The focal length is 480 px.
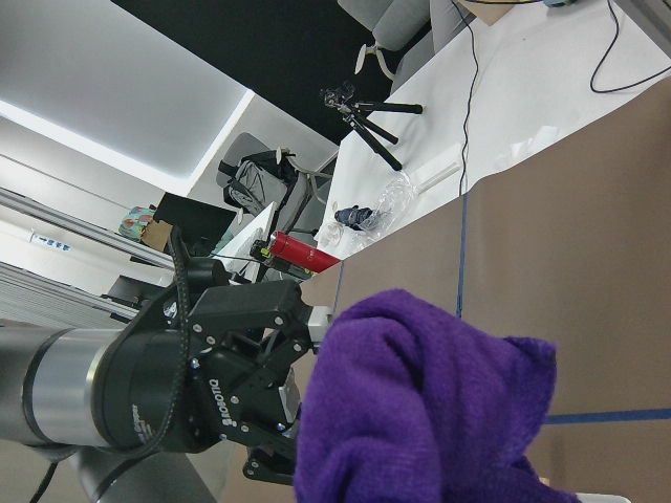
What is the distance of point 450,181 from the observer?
110.9 centimetres

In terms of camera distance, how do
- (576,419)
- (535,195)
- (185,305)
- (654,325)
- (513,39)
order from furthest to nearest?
(513,39), (535,195), (576,419), (654,325), (185,305)

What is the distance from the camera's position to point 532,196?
725mm

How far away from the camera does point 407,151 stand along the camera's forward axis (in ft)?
4.415

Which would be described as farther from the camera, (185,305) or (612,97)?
(612,97)

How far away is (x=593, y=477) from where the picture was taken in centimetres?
49.4

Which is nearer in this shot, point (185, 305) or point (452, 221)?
point (185, 305)

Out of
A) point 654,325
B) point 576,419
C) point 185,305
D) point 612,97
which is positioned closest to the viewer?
point 185,305

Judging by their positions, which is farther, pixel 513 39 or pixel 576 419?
pixel 513 39

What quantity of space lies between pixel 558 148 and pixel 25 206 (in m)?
1.149

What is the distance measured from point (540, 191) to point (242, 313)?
58.2 centimetres

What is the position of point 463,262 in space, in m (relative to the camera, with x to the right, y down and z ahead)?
(0.209, 0.021, 0.799)

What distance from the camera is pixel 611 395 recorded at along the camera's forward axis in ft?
1.676

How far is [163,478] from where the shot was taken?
0.365 meters

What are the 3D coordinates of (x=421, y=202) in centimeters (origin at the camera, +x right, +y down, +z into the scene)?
(20.7, -11.5, 118.0)

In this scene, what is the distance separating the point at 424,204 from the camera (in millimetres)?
1167

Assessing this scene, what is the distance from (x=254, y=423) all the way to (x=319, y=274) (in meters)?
0.976

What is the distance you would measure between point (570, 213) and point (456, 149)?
1.713 feet

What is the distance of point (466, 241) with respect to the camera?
0.813 metres

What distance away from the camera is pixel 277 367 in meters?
0.282

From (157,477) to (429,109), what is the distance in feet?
3.888

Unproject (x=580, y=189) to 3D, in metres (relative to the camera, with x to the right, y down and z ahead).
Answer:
(0.327, -0.082, 0.652)

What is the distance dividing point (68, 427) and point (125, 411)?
4.0 cm
